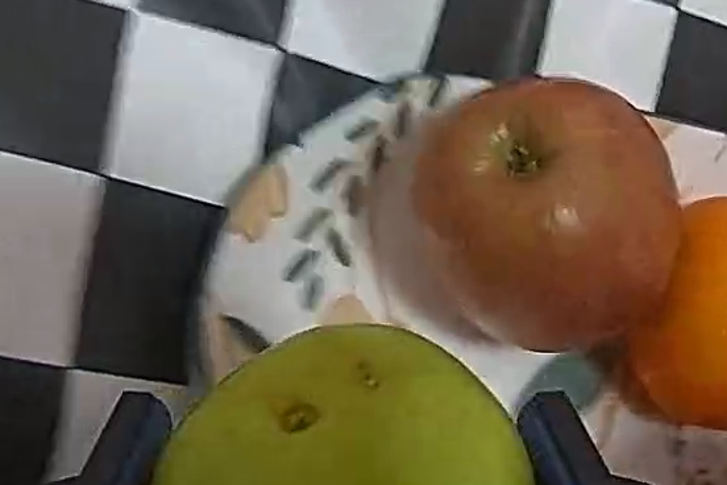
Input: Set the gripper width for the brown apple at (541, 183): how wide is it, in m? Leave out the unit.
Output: 0.059
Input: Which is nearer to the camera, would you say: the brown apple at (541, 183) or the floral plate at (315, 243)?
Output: brown apple
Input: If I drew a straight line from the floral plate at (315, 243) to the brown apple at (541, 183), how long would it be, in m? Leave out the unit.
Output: 0.058
